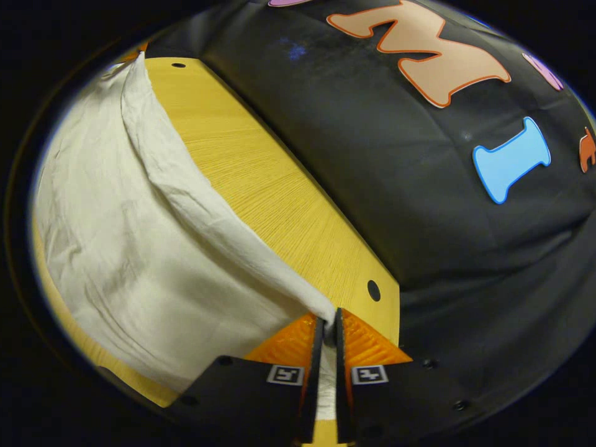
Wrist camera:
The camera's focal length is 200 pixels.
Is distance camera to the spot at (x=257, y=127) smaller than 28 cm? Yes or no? no
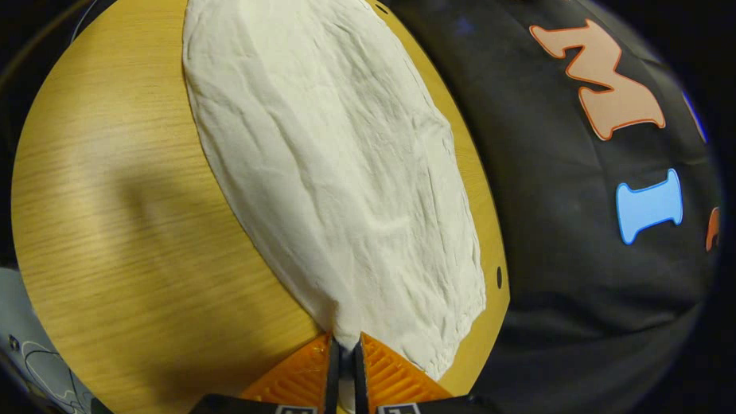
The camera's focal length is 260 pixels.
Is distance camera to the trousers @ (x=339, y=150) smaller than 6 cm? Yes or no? no
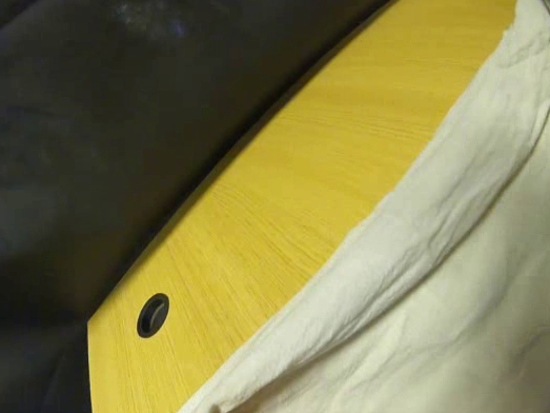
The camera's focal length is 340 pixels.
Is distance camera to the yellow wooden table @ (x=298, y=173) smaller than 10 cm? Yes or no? no
